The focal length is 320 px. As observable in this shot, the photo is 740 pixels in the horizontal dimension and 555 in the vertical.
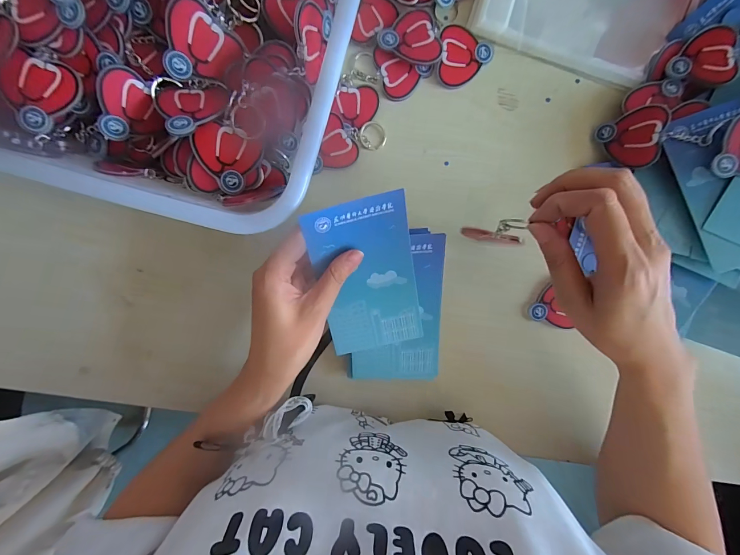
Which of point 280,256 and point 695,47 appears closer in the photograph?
point 280,256

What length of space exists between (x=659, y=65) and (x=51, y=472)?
113.5 centimetres

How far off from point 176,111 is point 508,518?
351 millimetres

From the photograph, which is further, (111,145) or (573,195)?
(111,145)

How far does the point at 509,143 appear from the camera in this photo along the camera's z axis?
1.021 ft

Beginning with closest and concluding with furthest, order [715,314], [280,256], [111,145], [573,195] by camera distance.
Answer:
[573,195]
[280,256]
[111,145]
[715,314]

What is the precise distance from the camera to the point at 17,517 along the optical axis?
1.987 feet

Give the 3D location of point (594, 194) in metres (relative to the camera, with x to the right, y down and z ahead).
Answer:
(0.127, -0.047, 0.184)

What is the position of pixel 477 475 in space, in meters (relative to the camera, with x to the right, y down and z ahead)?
(0.071, 0.132, 0.215)

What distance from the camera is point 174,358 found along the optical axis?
31.8 centimetres

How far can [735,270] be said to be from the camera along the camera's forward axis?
0.279 metres

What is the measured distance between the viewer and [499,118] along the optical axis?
31.0 cm

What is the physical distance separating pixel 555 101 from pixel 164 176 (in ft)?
1.204

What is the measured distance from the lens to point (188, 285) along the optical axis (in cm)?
32.0

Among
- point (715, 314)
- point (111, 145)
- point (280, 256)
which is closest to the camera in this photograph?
point (280, 256)

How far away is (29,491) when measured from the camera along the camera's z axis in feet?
1.998

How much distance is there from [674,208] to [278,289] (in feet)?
1.130

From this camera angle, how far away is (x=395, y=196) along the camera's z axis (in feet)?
0.788

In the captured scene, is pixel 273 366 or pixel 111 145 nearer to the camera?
pixel 273 366

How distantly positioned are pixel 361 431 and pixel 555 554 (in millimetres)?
135

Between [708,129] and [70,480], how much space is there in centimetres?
117.8

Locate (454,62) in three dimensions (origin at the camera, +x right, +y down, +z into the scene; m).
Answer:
(0.078, -0.199, 0.299)

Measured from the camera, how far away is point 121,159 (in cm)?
27.5
